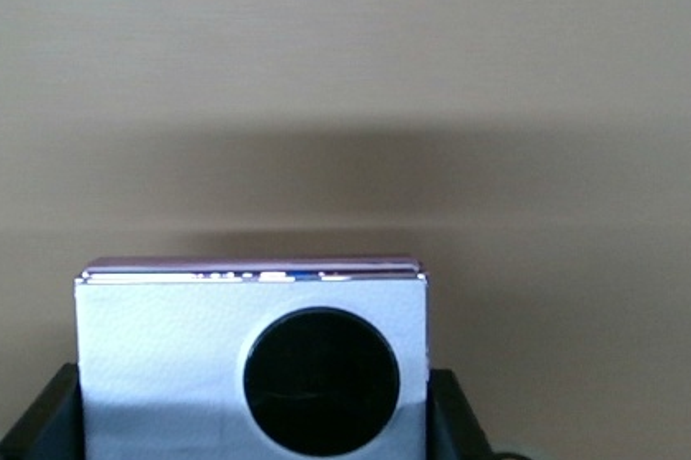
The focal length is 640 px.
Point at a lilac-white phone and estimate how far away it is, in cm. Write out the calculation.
Pixel: (254, 396)
Edges: (83, 396), (426, 396)
Size in pixels = 426 - 83 = 343 px
Physical size ~ 7.1 cm
Depth = focal length * physical size / size in pixels = 640 * 7.1 / 343 = 13.2 cm
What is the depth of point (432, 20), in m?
0.196
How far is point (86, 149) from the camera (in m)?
0.202
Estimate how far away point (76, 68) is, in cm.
19.9
